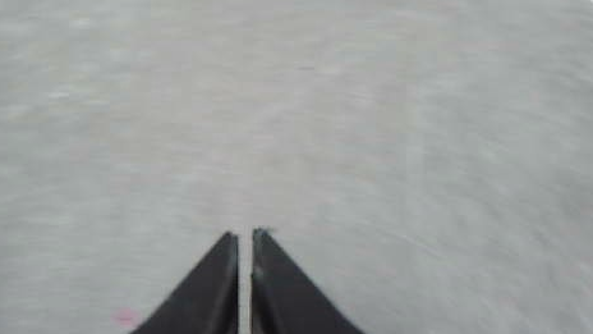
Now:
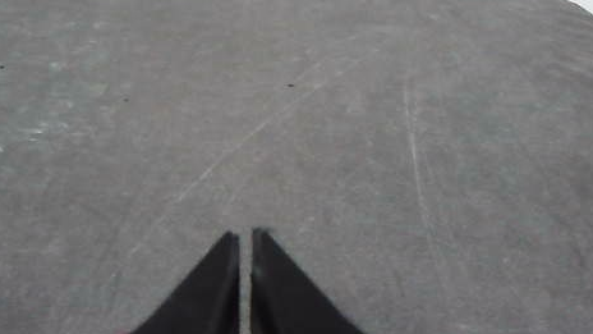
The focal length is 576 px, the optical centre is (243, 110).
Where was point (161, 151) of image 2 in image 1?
[175, 128]
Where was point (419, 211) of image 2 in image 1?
[411, 216]
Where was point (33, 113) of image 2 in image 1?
[56, 74]
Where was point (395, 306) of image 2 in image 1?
[375, 308]
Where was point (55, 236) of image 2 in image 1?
[71, 205]
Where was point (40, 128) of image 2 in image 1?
[61, 92]
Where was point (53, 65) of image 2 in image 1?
[77, 23]
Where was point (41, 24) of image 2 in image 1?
out of view
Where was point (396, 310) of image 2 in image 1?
[376, 312]
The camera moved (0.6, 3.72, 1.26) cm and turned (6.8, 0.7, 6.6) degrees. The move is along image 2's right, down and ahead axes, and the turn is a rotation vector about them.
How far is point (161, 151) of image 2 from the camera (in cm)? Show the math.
Match in image 1: (175, 128)
Lens distortion: small
Without the rotation = (175, 128) rotated by (-6.8, -0.7, -6.6) degrees = (174, 205)
Shift in y = 205 - 151 = 54 px
Pixels from centre = 205 - 110 = 95 px
Depth = (focal length * move down - pixels from centre * move ahead) / shift = (576 * 3.72 - 95 * 1.26) / 54 = (2142.72 - 119.7) / 54 = 2023.02 / 54 = 37.5 cm
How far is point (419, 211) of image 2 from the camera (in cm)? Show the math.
Match in image 1: (411, 216)
Lens distortion: small
Without the rotation = (411, 216) rotated by (-6.8, -0.7, -6.6) degrees = (423, 268)
Shift in y = 268 - 211 = 57 px
Pixels from centre = 268 - 110 = 158 px
Depth = (focal length * move down - pixels from centre * move ahead) / shift = (576 * 3.72 - 158 * 1.26) / 57 = (2142.72 - 199.08) / 57 = 1943.64 / 57 = 34.1 cm
